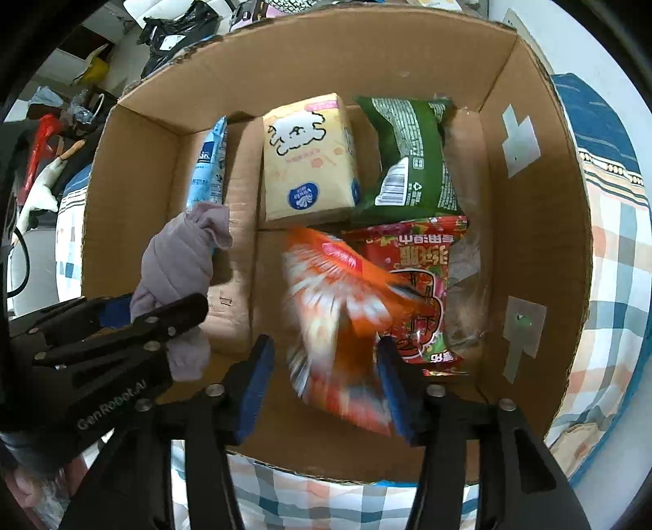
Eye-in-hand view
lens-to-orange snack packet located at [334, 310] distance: 4.8 in
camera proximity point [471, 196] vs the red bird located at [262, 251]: red bird not found
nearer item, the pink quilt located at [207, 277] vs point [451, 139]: no pink quilt visible
